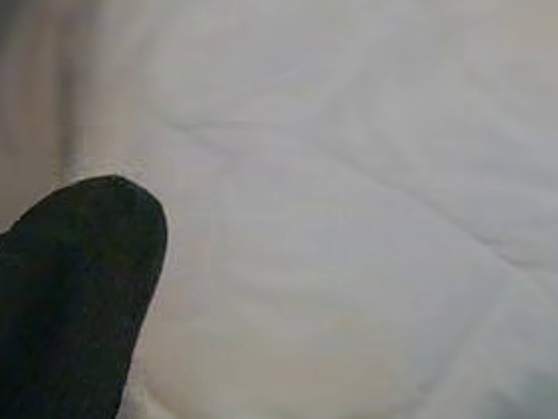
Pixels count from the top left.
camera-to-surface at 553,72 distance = 29 centimeters.
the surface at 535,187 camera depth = 27 centimeters.
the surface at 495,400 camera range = 26 centimeters.
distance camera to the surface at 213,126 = 32 centimeters.
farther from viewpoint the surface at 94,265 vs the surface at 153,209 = The surface at 153,209.
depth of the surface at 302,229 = 29 centimeters.
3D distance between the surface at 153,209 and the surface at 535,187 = 20 centimeters.
